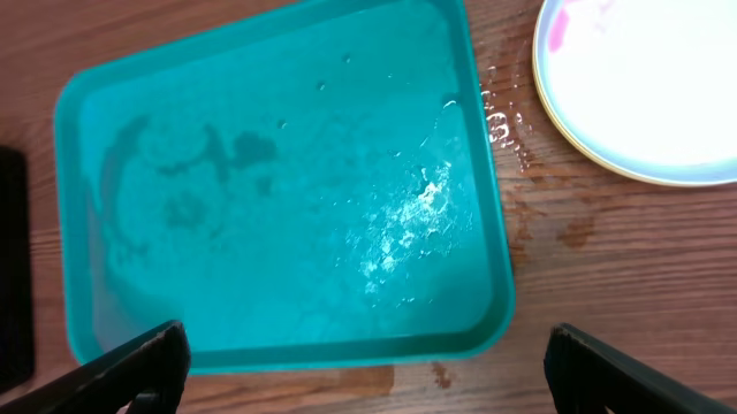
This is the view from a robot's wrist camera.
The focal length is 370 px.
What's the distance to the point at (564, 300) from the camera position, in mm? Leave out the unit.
268
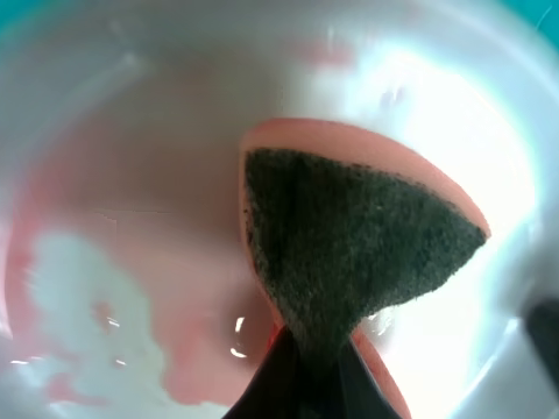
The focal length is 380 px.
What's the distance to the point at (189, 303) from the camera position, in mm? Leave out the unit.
115
